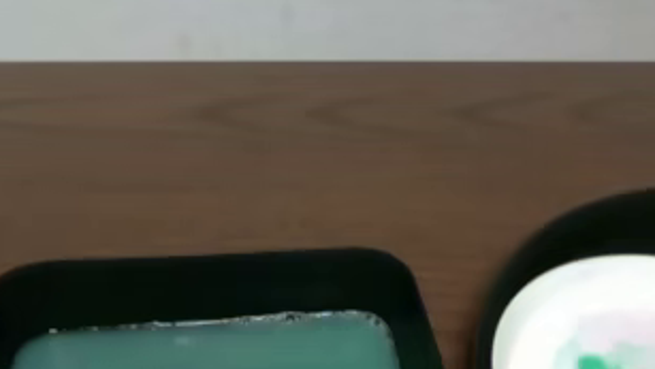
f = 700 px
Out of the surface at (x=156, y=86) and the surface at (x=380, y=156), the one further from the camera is the surface at (x=156, y=86).
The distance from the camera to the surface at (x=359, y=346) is 13 inches.
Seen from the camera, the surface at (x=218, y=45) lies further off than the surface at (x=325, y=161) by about 5 inches.
